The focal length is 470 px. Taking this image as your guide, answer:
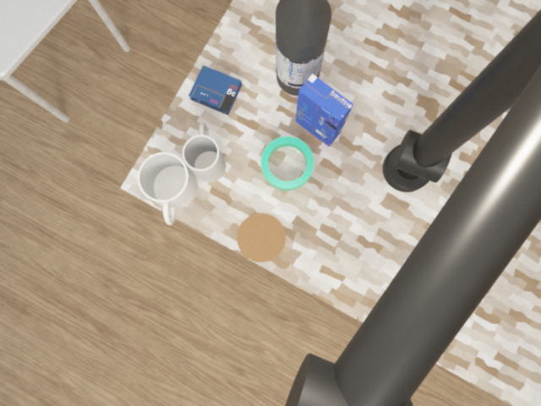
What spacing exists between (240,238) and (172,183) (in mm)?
176

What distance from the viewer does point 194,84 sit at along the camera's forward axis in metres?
0.934

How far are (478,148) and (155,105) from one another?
1.333m

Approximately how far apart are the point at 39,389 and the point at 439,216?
1861mm

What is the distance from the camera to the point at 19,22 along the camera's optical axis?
1.455 meters

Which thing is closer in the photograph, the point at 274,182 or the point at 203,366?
the point at 274,182

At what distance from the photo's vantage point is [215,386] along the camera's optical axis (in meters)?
1.732

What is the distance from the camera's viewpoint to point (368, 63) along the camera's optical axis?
0.961 m

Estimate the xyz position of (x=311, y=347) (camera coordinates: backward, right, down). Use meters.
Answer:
(-1.746, 0.153, 0.539)

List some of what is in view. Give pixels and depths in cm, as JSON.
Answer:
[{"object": "mug", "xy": [204, 156], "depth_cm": 93.5}, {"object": "box", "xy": [215, 90], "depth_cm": 93.2}]

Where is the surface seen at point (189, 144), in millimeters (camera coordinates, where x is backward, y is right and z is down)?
(-844, -146, -106)

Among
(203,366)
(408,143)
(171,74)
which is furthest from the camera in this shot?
(171,74)

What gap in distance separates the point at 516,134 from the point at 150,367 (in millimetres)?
1709

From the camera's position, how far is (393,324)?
0.305 meters

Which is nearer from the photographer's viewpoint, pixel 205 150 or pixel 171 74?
pixel 205 150

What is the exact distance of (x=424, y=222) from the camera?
91.3cm

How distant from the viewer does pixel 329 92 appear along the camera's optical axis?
0.779 meters

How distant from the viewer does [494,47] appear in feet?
3.151
